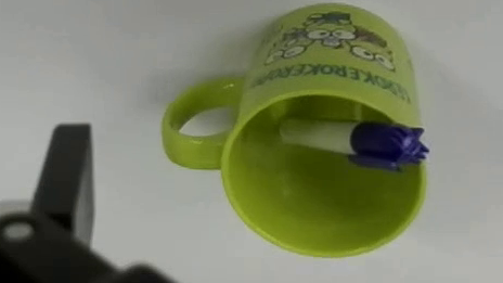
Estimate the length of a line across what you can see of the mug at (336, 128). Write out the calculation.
True size ~ 10.8 cm
Edges: (233, 209), (413, 68)
Size in pixels = sqrt((413 - 233)**2 + (209 - 68)**2) = 229 px
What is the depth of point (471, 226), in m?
0.45
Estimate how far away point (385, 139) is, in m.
0.31
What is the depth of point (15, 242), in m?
0.11
